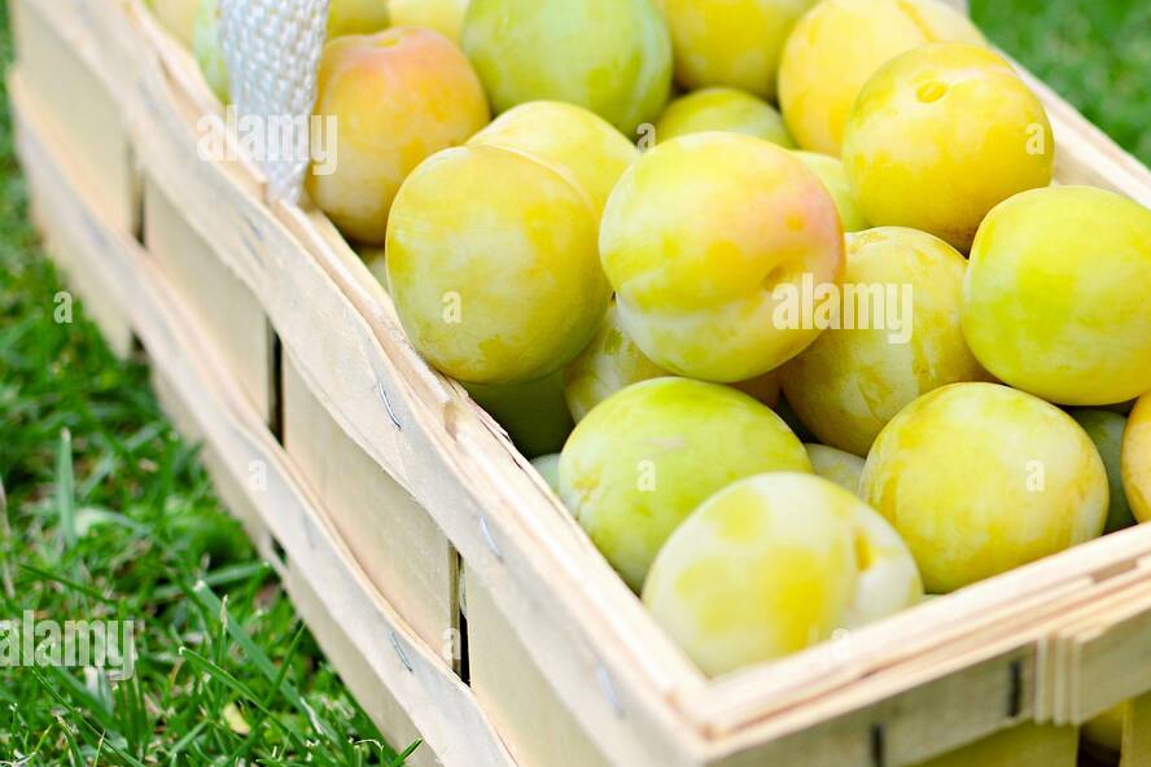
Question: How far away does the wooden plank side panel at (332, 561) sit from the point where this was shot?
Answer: 59.0 centimeters, roughly.

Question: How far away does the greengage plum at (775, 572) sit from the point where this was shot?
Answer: Approximately 48.2 centimeters.

